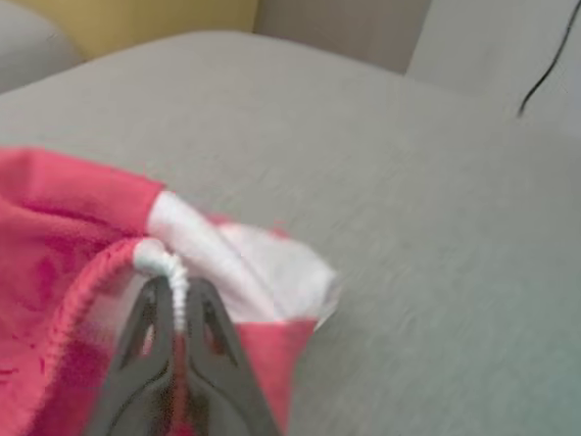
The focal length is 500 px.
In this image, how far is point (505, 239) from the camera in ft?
1.03

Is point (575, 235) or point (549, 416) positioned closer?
point (549, 416)

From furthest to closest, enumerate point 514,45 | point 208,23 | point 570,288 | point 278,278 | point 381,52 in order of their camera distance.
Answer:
1. point 514,45
2. point 381,52
3. point 208,23
4. point 570,288
5. point 278,278

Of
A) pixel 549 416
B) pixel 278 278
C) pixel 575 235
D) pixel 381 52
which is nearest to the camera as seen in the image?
pixel 278 278

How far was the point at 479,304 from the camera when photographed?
26.4cm

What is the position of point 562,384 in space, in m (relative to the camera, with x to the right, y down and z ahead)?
(0.117, 0.073, 0.241)

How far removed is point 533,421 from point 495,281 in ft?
0.26

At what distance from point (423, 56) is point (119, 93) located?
2.613 feet

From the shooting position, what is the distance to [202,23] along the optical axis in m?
0.72

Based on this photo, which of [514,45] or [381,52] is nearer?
[381,52]

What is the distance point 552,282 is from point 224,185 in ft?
0.60

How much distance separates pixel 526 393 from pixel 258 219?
0.14 m

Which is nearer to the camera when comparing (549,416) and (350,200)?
(549,416)

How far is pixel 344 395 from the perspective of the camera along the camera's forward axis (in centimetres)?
19.6

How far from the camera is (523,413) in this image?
0.22 m

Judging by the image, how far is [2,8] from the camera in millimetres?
565

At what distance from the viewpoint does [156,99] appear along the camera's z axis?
0.36 m

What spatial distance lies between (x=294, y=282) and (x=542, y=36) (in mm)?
904

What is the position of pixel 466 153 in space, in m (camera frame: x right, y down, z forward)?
(0.120, -0.044, 0.388)

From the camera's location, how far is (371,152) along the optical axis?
355mm

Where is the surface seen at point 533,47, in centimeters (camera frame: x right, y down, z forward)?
(39.2, -28.0, 94.3)

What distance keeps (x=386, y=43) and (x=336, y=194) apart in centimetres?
63.1

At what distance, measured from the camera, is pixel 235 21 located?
0.80m
